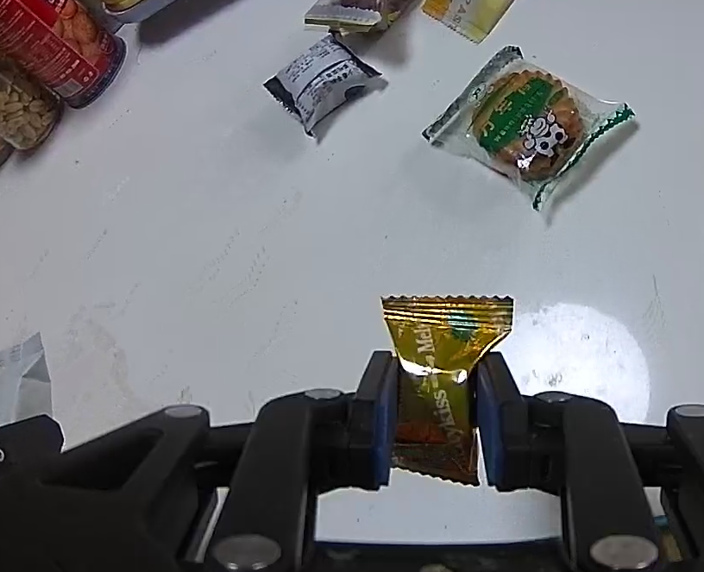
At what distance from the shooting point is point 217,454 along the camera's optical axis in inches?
3.58

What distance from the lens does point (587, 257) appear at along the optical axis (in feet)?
0.889

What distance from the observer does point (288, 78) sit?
36.3 cm

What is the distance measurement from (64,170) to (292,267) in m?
0.269

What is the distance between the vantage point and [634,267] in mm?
259

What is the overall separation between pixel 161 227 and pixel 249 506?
14.27 inches

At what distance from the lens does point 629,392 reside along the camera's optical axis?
244 mm

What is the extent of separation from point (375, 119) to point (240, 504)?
31.0 centimetres

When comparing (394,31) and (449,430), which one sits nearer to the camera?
(449,430)

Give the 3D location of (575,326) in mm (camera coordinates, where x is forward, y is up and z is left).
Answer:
(264, -19, -95)

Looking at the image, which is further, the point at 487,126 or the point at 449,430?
the point at 487,126

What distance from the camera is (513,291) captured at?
283 millimetres

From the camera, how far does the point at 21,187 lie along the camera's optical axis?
523 millimetres

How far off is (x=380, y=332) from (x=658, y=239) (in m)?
0.136

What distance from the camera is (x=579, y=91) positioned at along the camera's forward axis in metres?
0.297

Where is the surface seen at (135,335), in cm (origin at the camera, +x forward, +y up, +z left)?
(38.6, -3.3, 13.6)
